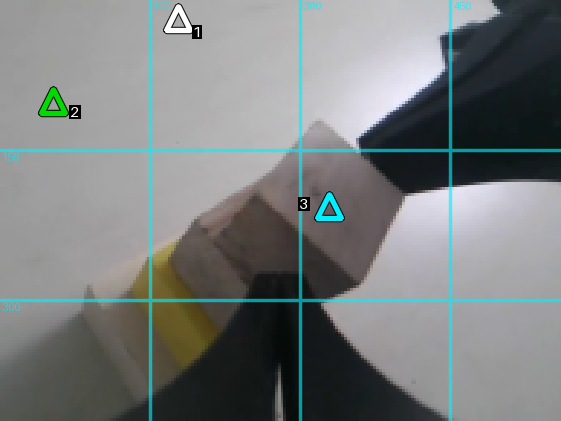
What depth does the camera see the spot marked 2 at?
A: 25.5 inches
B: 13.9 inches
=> B: 13.9 inches
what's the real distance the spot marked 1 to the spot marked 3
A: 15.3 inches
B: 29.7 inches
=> A: 15.3 inches
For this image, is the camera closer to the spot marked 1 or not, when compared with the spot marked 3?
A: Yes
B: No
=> B: No
